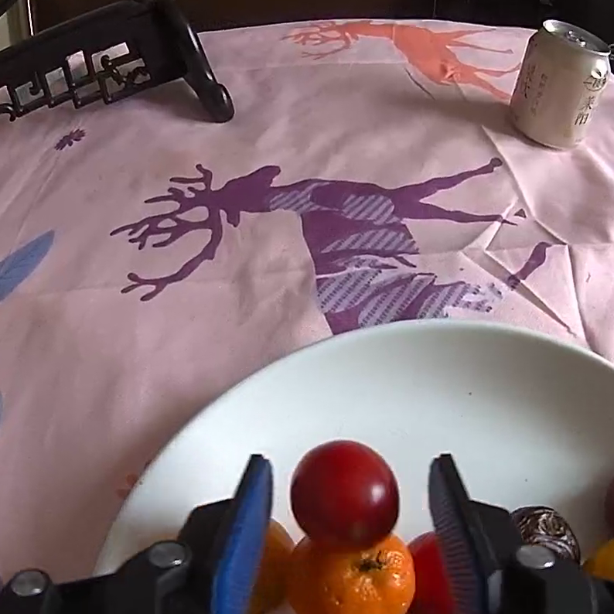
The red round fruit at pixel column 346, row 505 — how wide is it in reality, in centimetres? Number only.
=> 2.7
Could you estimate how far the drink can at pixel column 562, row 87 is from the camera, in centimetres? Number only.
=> 27.2
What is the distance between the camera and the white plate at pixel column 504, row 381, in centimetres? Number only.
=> 18.3
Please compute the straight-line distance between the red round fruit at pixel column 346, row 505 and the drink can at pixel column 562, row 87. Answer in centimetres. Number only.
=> 31.0
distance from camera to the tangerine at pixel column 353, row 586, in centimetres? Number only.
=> 11.8
